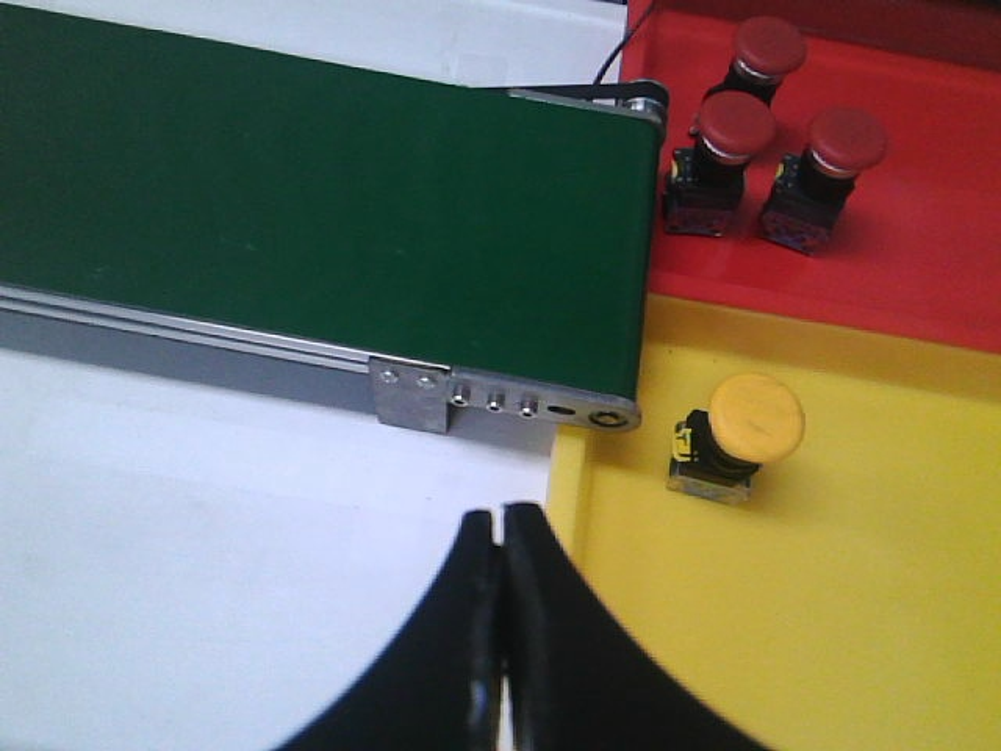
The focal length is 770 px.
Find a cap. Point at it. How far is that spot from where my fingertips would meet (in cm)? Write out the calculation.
Where the fingertips would meet: at (515, 568), depth ≈ 11.7 cm
Cap: at (756, 415), depth ≈ 30.2 cm
Forward = object depth − fingertip depth = 30.2 − 11.7 = 18.5 cm
Right of the fingertips ≈ 9.9 cm
Down from the fingertips ≈ -0.9 cm
Total distance = √(forward² + right² + down²) = √(18.5² + 9.9² + (-0.9)²) = 21.0 cm
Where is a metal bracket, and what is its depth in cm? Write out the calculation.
Location: (409, 390)
Opposite edges: (373, 391), (446, 400)
Size in the image = √((446 − 373)² + (400 − 391)²) = 74 px
True size ≈ 3.3 cm
Depth = focal length × true size ÷ size in the image = 770 × 3.3 ÷ 74 = 34.3 cm
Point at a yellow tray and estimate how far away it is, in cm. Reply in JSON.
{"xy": [825, 609], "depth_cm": 34.5}
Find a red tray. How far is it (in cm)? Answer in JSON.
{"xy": [909, 266], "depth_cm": 43.3}
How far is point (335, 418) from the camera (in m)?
0.372
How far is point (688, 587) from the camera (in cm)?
34.5
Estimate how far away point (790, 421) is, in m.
0.302
